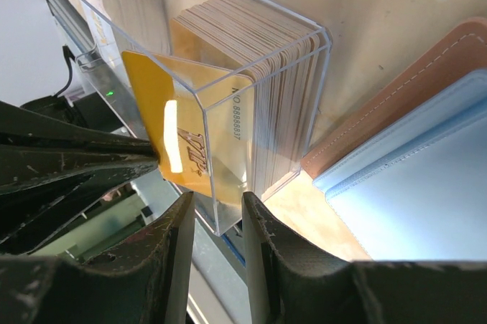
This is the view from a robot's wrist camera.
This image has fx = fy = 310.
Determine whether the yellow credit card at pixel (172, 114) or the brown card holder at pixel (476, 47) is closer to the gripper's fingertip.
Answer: The yellow credit card.
